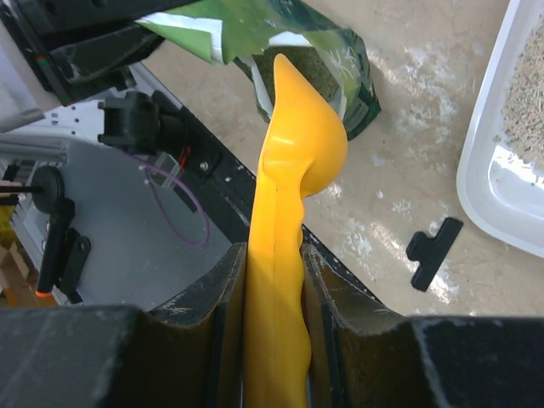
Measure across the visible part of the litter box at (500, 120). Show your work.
Real span ≈ 19.9 cm
Opposite edges: (500, 30), (500, 239)
Span in pixels = 239 - 30 = 209 px
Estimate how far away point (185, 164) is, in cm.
59.7
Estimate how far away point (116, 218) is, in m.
0.69
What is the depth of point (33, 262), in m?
0.85
